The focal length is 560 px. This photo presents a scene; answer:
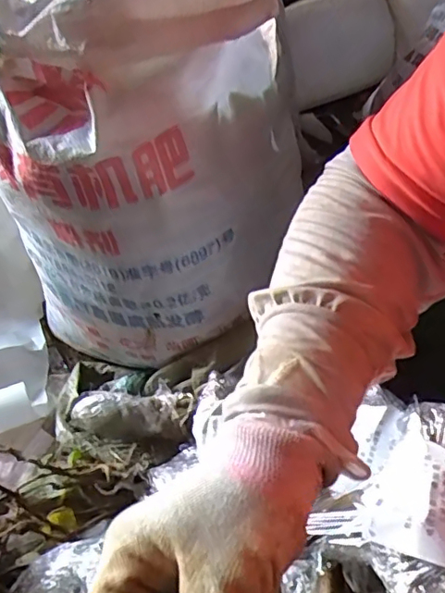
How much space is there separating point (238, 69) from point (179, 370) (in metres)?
0.302

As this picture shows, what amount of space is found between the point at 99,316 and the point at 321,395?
339mm

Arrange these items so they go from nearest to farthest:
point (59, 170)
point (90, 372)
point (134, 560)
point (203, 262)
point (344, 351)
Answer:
point (134, 560) < point (344, 351) < point (59, 170) < point (203, 262) < point (90, 372)

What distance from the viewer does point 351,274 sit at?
0.983 ft

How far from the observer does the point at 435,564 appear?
33.0 cm

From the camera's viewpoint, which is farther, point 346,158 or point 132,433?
point 132,433

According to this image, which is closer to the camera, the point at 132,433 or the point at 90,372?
the point at 132,433

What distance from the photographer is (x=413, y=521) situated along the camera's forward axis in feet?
1.112

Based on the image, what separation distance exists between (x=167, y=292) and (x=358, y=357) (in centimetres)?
25.0

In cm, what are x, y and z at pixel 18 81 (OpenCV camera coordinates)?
(-15.6, -16.5, 42.5)

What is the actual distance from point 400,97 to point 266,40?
0.678 feet

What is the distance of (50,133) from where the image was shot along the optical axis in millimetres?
410

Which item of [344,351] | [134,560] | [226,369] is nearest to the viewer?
[134,560]

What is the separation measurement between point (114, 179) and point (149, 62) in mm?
87

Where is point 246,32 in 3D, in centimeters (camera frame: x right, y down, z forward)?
(1.9, -20.8, 43.6)

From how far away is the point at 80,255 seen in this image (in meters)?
0.487

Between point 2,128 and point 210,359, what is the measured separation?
28.6cm

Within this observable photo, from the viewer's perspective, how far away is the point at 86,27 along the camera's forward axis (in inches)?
14.45

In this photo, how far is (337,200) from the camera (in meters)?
0.327

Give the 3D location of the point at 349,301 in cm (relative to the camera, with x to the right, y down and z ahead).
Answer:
(6.6, 0.2, 28.9)

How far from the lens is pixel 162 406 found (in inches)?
22.96

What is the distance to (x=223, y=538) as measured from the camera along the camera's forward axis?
0.684 ft

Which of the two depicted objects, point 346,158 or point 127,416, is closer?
point 346,158
